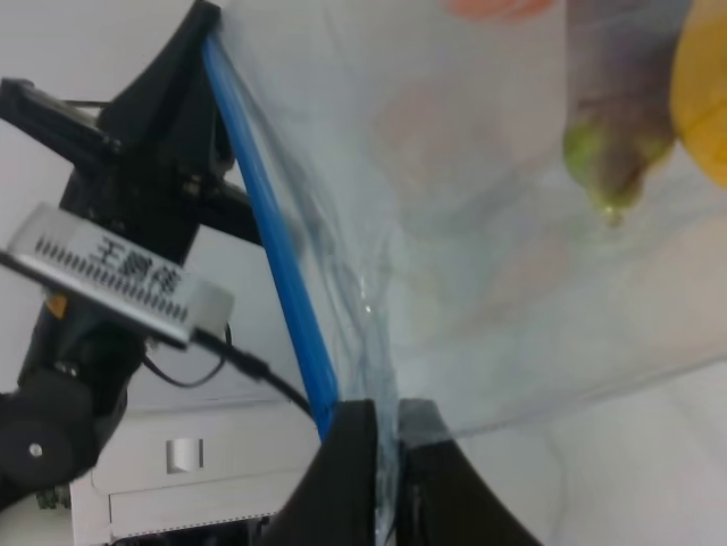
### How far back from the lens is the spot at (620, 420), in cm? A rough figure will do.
31 cm

